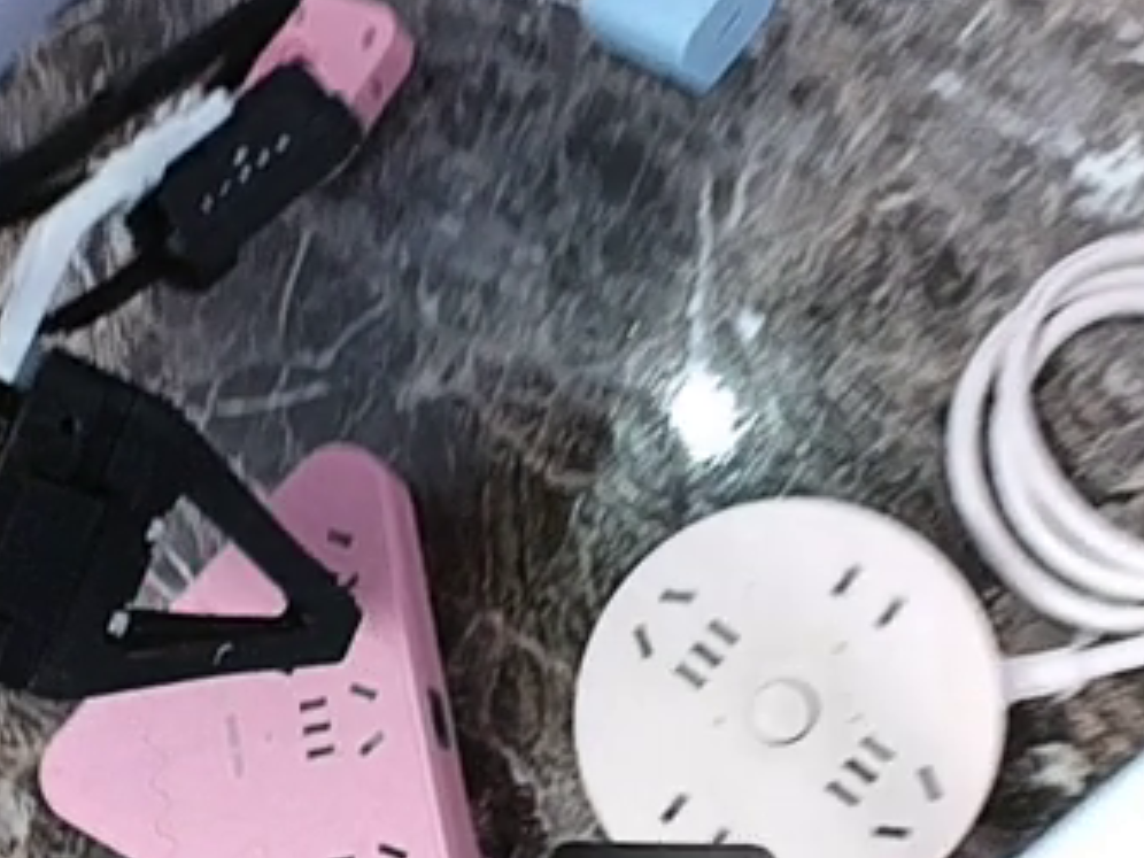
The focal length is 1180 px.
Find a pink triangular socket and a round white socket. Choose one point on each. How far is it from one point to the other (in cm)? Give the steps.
Pink triangular socket: at (294, 801), depth ~ 28.5 cm
Round white socket: at (790, 670), depth ~ 26.5 cm
Offset across the image ~ 12.8 cm
Depth offset = 28.5 - 26.5 = 2.0 cm
Total distance = sqrt(offset across the image**2 + depth offset**2) = sqrt(12.8**2 + 2.0**2) = 13.0 cm
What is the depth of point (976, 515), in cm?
28.5
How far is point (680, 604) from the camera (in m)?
0.28
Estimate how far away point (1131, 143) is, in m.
0.30
